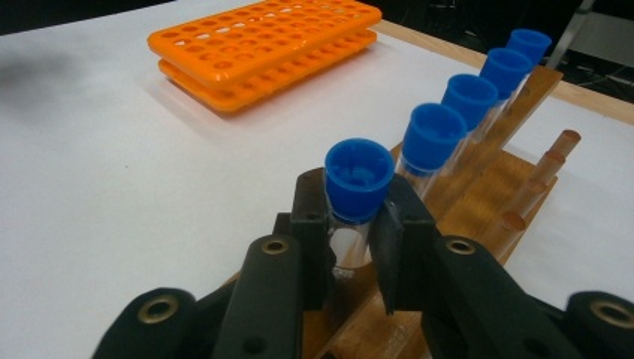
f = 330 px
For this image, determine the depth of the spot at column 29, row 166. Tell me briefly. I'd estimate 253 millimetres.
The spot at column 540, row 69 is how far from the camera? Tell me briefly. About 206 millimetres from the camera.
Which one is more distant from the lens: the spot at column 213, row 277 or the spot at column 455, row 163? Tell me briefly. The spot at column 213, row 277 lies farther out.
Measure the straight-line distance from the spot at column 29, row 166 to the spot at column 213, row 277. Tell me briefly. About 187 millimetres.
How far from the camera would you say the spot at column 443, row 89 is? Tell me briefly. 355 millimetres, roughly.
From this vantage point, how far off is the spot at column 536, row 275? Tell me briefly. About 197 millimetres from the camera.
